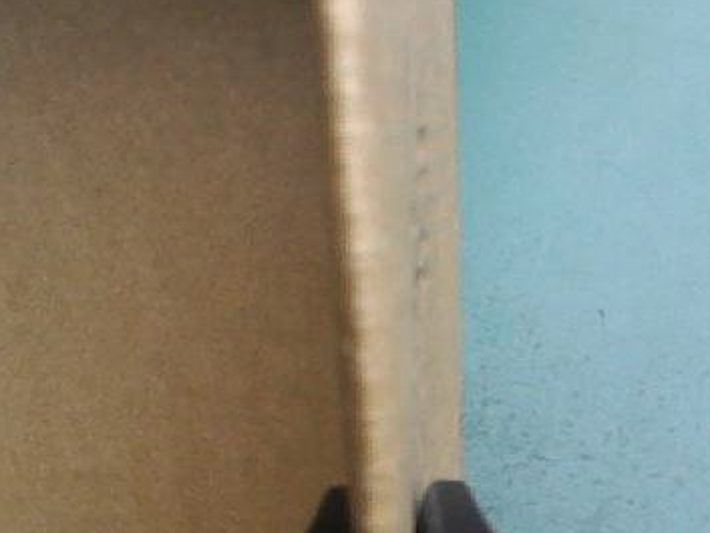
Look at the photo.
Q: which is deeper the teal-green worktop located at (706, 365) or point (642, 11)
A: Point (642, 11)
